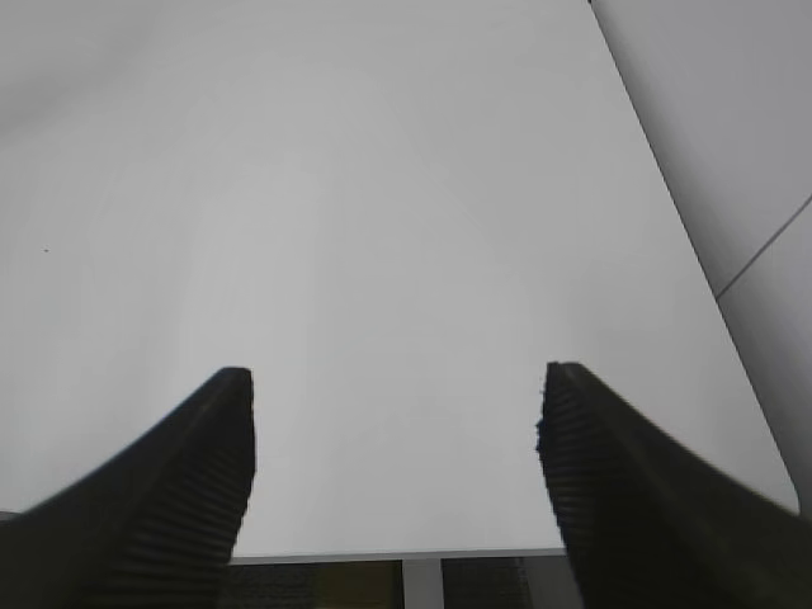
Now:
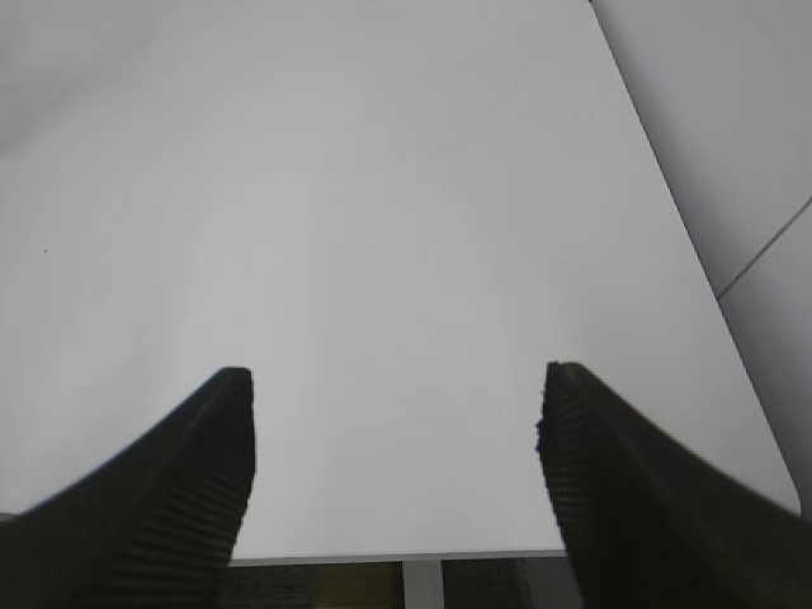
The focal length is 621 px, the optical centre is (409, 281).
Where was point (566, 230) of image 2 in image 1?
[566, 230]
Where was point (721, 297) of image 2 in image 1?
[720, 297]
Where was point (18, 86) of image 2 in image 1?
[19, 87]
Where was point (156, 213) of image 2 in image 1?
[157, 213]
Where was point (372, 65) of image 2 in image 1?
[372, 65]
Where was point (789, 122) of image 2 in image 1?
[788, 123]
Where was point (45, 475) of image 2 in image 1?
[45, 474]
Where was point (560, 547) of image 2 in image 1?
[559, 546]
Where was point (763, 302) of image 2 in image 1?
[762, 303]
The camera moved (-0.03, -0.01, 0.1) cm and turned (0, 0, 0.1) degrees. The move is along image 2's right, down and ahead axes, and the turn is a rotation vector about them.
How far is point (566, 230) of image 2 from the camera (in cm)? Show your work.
In image 1: (566, 230)
Lens distortion: small
Without the rotation = (566, 230) rotated by (0, 0, -0.1) degrees = (566, 230)
Shift in x = 566 - 566 = 0 px, too small to triangulate
Estimated depth ≈ 48.0 cm
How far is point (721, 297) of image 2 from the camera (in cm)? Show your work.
In image 1: (720, 297)
Lens distortion: small
Without the rotation = (720, 297) rotated by (0, 0, -0.1) degrees = (720, 296)
Shift in x = 720 - 721 = -1 px, too small to triangulate
Estimated depth ≈ 47.0 cm
